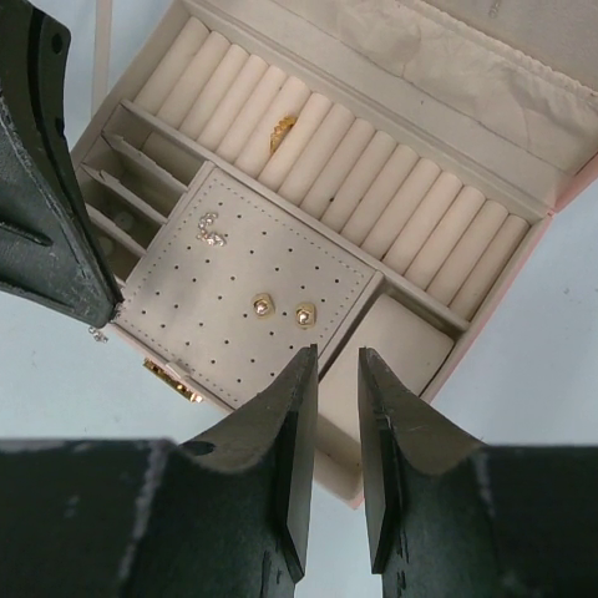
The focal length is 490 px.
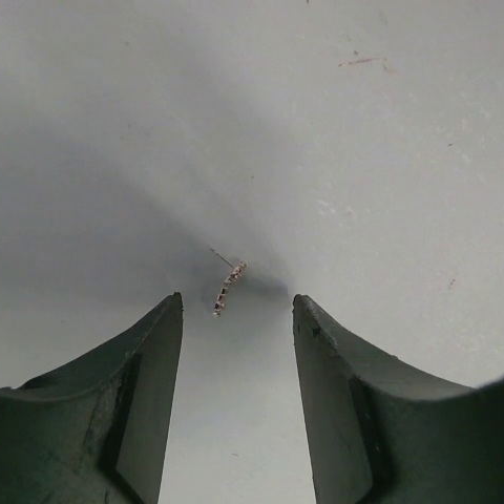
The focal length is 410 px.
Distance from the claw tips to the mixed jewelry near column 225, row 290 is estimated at 0.8 cm.
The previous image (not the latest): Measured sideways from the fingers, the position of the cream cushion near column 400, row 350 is 2.9 cm to the right.
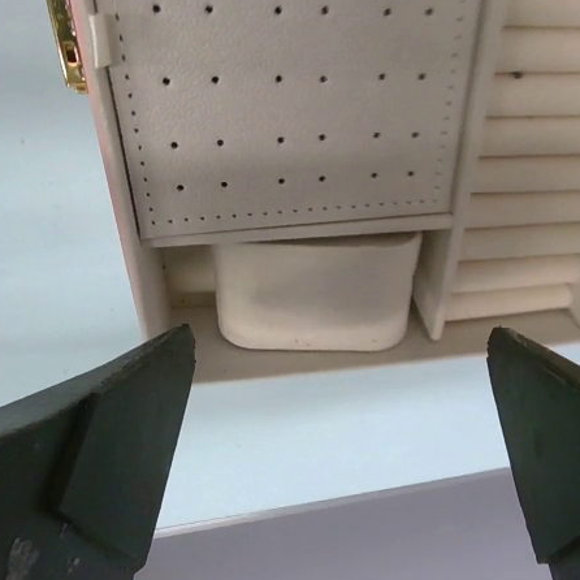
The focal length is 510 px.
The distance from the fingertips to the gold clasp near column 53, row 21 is 10.6 cm.
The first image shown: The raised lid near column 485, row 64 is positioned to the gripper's right.
